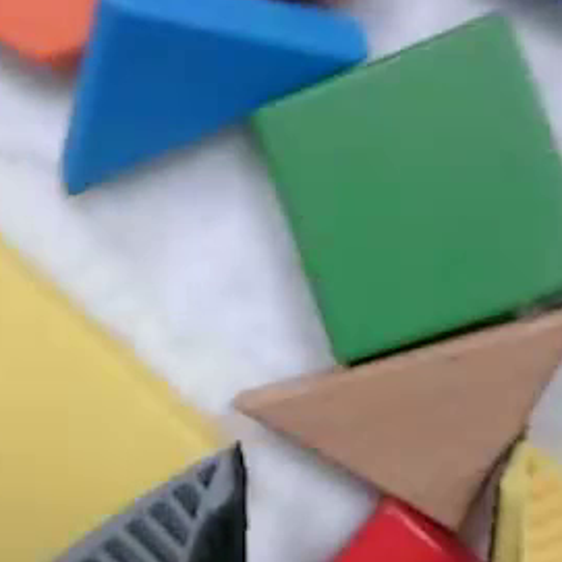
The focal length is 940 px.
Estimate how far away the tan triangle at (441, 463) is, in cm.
13.0
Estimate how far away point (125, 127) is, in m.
0.129
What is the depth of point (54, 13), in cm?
13.0
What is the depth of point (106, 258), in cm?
13.9
